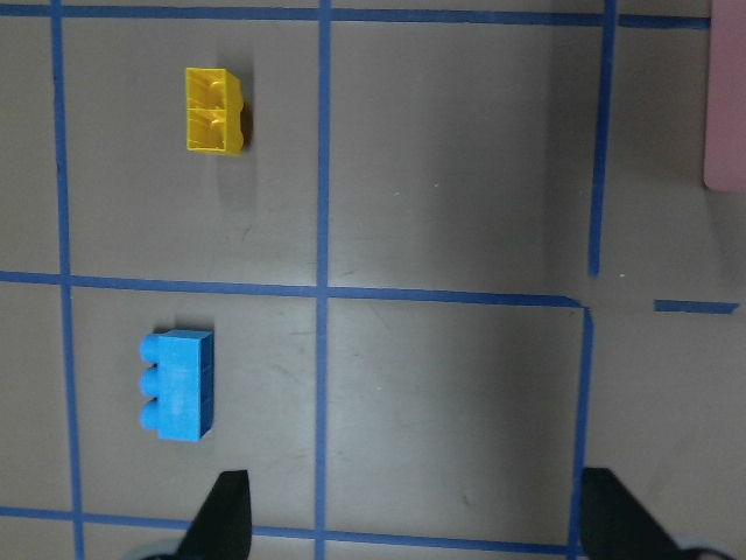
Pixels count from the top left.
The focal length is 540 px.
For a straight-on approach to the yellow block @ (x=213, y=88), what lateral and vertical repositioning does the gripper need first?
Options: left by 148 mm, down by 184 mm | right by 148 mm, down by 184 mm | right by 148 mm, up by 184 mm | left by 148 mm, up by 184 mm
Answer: left by 148 mm, up by 184 mm
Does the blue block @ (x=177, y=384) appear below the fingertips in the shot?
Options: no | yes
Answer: no
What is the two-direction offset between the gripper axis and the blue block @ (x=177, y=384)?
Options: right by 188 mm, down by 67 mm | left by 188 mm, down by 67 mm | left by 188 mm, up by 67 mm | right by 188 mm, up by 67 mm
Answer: left by 188 mm, down by 67 mm
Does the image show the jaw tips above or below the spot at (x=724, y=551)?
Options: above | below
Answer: above
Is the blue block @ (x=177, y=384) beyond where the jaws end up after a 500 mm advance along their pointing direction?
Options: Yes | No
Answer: No
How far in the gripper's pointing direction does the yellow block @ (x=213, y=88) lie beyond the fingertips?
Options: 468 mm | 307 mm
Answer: 307 mm
